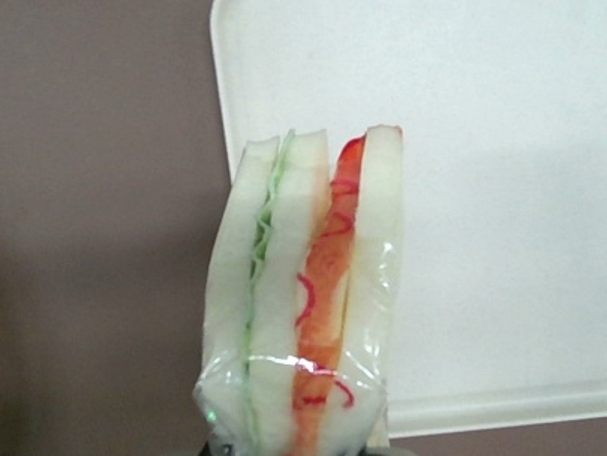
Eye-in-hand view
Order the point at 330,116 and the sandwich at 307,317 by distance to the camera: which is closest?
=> The sandwich at 307,317.
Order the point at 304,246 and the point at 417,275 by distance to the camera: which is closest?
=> The point at 304,246.
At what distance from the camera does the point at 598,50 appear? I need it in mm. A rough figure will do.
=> 298 mm.
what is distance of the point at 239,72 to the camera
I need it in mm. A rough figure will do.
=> 317 mm.
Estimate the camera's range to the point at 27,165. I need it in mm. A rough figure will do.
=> 338 mm.
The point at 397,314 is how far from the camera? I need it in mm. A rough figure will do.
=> 335 mm.
